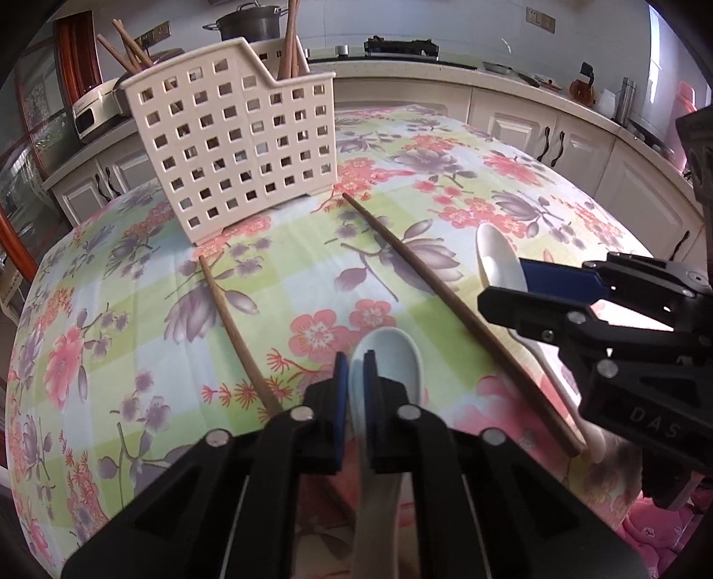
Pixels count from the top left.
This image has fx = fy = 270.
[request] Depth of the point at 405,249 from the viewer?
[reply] I'd say 18.4cm.
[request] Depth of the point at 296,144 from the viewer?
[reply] I'd say 18.8cm.
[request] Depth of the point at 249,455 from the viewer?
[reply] I'd say 6.4cm.
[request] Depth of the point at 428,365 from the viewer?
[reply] I'd say 13.5cm.
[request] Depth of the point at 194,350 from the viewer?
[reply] I'd say 14.2cm.
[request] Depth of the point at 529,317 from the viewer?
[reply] I'd say 9.3cm.
